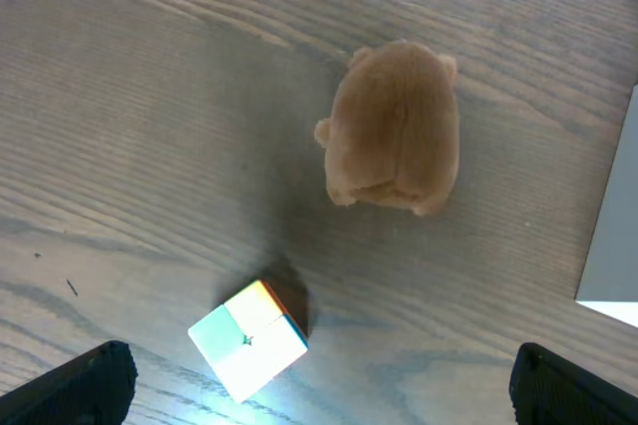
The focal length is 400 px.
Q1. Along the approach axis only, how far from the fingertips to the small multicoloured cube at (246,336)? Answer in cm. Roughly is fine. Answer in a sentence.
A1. The forward distance from the fingertips along the gripper's axis to the small multicoloured cube at (246,336) is 10cm.

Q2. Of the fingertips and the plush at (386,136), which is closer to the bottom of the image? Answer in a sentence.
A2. The fingertips are nearer the bottom of the image than the plush at (386,136).

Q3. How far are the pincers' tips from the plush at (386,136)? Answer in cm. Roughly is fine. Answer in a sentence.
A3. Measured from the fingertips, the plush at (386,136) is 16cm away.

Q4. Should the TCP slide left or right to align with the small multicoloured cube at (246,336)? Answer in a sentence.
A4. For alignment with the small multicoloured cube at (246,336), the direction of travel is left.

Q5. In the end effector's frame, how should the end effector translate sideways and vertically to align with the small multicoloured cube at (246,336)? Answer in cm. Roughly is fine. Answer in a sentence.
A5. The in-plane displacement from the gripper axis to the small multicoloured cube at (246,336) amounts to 4cm left and 8cm down.

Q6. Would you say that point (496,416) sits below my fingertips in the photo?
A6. Yes.

